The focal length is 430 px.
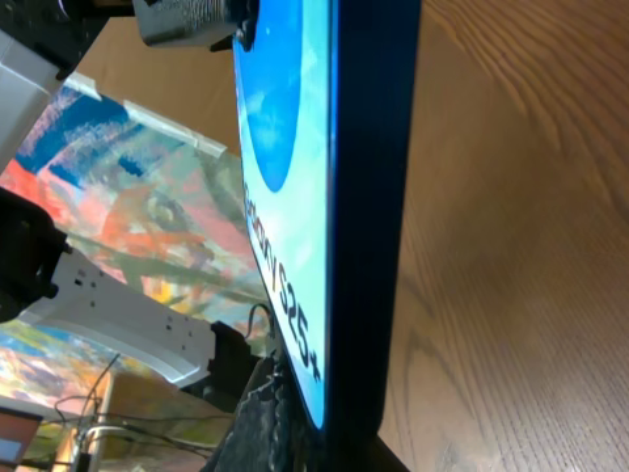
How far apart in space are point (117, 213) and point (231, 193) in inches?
11.50

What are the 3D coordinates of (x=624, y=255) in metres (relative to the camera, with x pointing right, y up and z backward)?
(0.223, -0.014, -0.321)

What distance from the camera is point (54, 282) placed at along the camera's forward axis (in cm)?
34.6

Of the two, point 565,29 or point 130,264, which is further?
point 130,264

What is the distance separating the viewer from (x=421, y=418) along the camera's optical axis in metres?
0.411

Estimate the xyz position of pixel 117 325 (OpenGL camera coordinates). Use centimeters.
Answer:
(-18.7, -8.5, -38.9)

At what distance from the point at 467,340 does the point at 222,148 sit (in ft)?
2.318

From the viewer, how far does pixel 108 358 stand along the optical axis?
4.684 ft

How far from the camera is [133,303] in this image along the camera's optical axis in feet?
1.339

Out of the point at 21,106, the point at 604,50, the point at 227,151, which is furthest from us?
the point at 227,151

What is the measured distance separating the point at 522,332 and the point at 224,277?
98.6 cm

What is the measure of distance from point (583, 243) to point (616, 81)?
143 millimetres

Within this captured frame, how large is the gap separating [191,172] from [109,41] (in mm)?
325

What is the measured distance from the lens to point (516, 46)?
1.557 ft

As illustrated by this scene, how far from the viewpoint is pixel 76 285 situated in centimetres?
36.3

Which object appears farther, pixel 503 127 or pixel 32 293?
pixel 503 127

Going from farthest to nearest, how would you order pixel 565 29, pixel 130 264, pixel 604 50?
pixel 130 264, pixel 565 29, pixel 604 50

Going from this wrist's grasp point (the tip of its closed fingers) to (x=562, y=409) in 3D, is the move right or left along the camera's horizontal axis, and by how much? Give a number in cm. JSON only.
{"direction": "right", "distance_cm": 18.5}

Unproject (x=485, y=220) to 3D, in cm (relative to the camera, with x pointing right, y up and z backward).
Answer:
(16.7, 1.5, -43.0)

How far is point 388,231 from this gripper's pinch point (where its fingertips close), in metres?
0.059

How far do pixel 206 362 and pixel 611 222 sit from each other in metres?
0.392

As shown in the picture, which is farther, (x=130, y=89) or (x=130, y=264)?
(x=130, y=264)

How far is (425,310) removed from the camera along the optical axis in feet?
1.487

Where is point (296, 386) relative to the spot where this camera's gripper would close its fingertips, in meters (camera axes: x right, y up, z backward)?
(0.004, 0.007, 0.017)

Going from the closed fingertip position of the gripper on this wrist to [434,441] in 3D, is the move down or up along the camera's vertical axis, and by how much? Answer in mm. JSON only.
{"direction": "down", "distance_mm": 151}

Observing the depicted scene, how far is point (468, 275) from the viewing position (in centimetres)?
42.4

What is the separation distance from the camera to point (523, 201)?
1.319 ft
